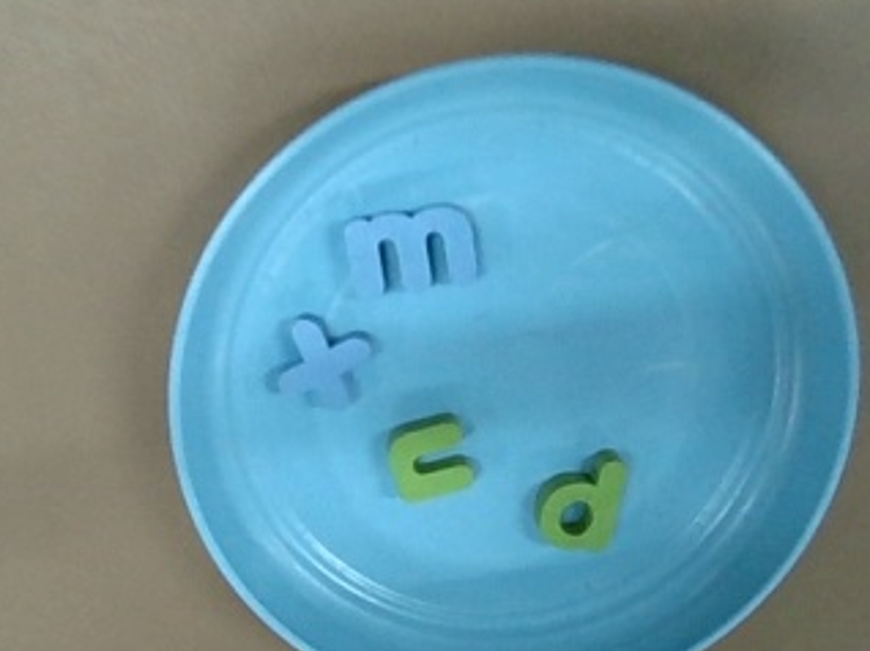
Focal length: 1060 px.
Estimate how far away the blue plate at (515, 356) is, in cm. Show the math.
Actual size ≈ 19.7 cm
Edges: (199, 532), (824, 233)
Size in pixels = √((824 − 199)² + (532 − 233)²) = 693 px
Distance from the camera = focal length × actual size ÷ size in pixels = 1060 × 19.7 ÷ 693 = 30.1 cm
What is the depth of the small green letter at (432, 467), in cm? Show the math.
Actual size ≈ 2.3 cm
Edges: (417, 423), (441, 493)
Size in pixels = √((441 − 417)² + (493 − 423)²) = 74 px
Distance from the camera = focal length × actual size ÷ size in pixels = 1060 × 2.3 ÷ 74 = 32.9 cm
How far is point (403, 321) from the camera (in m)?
0.319
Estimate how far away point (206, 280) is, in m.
0.292
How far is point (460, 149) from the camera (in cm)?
30.5
